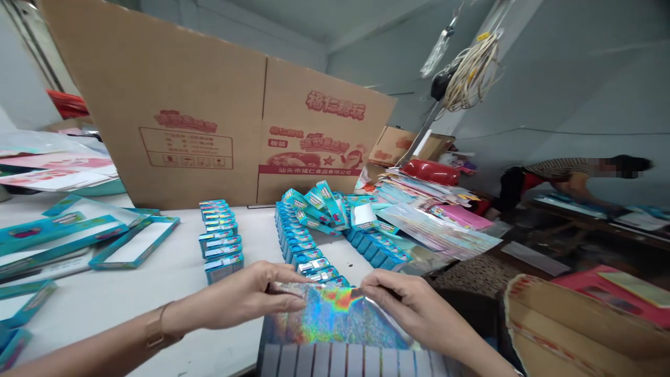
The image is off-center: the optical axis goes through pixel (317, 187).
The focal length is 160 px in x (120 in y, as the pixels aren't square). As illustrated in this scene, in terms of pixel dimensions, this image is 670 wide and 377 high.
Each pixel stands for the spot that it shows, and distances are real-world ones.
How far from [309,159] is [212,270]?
0.595 metres

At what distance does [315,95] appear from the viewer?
0.572 meters

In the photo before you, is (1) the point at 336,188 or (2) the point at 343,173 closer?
(2) the point at 343,173

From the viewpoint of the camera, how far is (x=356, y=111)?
26.24 inches

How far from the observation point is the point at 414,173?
826 millimetres

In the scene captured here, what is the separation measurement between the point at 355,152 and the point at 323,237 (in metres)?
0.546

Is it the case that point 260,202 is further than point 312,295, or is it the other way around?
point 260,202

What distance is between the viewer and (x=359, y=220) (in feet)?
2.177

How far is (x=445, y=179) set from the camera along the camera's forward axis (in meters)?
0.777

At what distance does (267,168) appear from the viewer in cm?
69.6

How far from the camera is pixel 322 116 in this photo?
0.628 metres

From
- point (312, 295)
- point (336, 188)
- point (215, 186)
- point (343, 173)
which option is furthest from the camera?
point (336, 188)

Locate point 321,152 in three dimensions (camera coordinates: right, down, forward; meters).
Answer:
(0.019, -0.212, 0.743)

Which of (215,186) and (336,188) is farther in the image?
(336,188)

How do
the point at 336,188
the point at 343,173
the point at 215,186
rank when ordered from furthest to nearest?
the point at 336,188
the point at 343,173
the point at 215,186

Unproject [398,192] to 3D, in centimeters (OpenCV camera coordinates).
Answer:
(44.5, 2.9, 88.9)

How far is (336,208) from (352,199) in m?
0.339

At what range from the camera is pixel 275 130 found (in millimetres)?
602

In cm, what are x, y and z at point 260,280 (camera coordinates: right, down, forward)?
(-6.5, 14.1, 18.8)

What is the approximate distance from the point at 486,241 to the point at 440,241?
0.481ft

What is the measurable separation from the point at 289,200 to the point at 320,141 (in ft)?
1.213

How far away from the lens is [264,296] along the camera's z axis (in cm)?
18.1

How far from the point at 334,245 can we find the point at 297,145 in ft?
1.790
